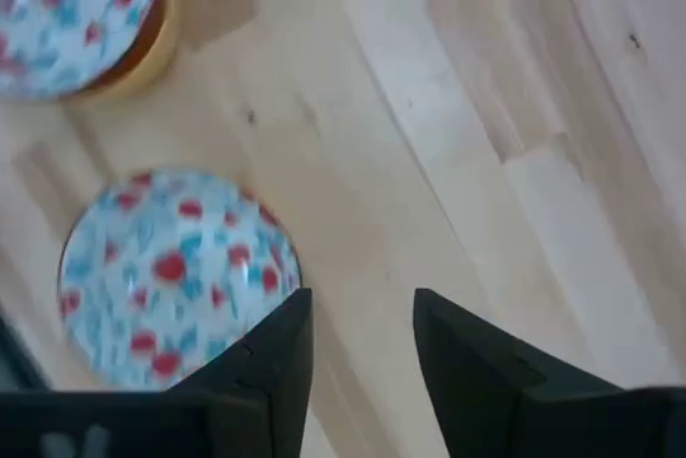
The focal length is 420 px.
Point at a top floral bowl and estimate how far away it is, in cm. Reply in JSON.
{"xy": [179, 269], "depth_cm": 24.4}
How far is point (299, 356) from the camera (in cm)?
8.0
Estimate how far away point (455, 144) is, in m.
0.251
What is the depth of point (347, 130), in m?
0.250
